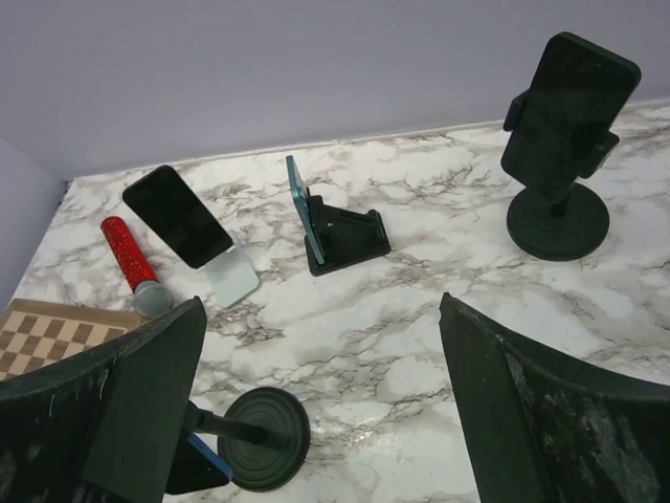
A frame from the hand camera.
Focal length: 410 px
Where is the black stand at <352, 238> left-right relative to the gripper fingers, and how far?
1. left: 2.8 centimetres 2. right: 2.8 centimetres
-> 2. right: 2.8 centimetres
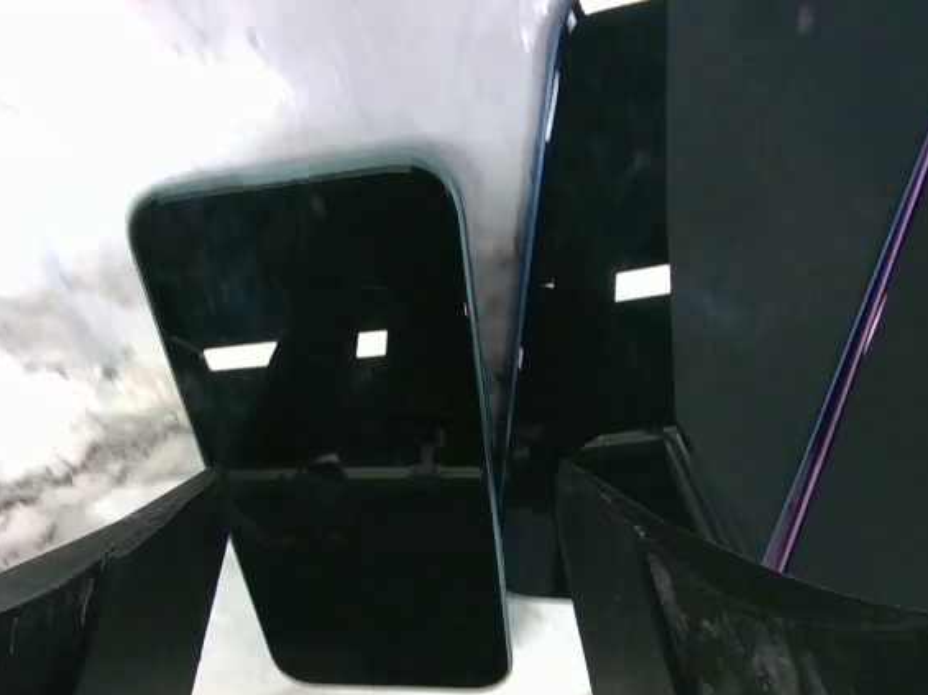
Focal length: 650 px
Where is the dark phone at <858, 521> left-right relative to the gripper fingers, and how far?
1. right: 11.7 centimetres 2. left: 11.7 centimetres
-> 1. right: 11.7 centimetres
